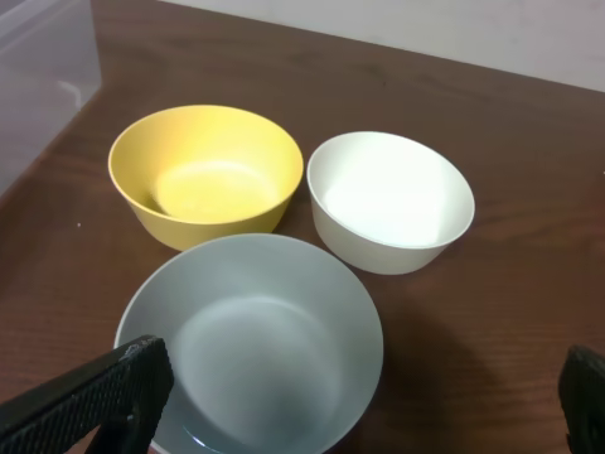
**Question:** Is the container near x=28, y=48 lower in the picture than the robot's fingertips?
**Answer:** No.

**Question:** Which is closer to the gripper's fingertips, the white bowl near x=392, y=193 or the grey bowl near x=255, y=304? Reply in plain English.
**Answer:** Looks like the grey bowl.

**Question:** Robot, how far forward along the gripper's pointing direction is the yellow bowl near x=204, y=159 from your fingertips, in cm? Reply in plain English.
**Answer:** Close to 23.7 centimetres.

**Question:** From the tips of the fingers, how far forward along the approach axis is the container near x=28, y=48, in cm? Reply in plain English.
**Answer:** Estimated 19.9 centimetres.

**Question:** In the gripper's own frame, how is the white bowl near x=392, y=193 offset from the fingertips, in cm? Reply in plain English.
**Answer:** Go 2.6 centimetres right, 4.6 centimetres down and 24.8 centimetres forward.

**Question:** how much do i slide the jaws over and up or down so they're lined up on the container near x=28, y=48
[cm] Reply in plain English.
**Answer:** Just 20.6 centimetres left and 6.7 centimetres up.

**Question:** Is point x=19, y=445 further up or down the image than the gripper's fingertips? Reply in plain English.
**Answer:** In the image, point x=19, y=445 appears further down.

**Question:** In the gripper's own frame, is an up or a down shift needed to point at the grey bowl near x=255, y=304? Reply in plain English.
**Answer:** In the gripper's frame, the vertical direction toward the grey bowl near x=255, y=304 is down.

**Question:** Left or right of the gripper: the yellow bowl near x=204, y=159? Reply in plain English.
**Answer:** Easy: left.

